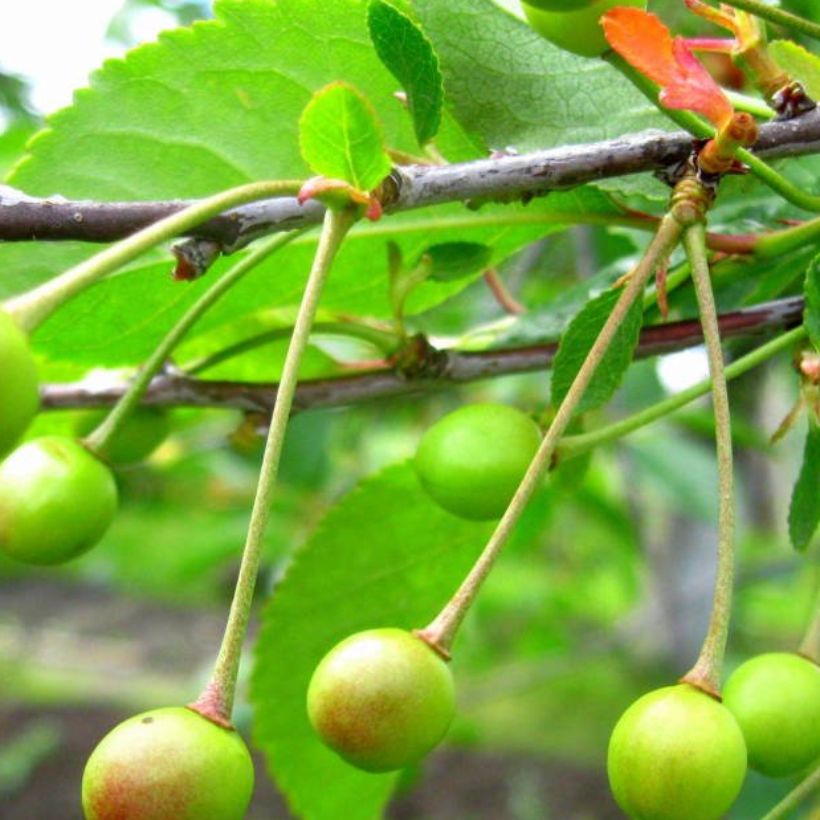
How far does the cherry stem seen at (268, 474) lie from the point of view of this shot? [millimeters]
86 millimeters.
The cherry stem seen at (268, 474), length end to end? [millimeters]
I make the cherry stem seen at (268, 474) about 30 millimeters.
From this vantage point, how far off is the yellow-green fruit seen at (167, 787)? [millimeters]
The camera is 87 millimeters from the yellow-green fruit seen at (167, 787).
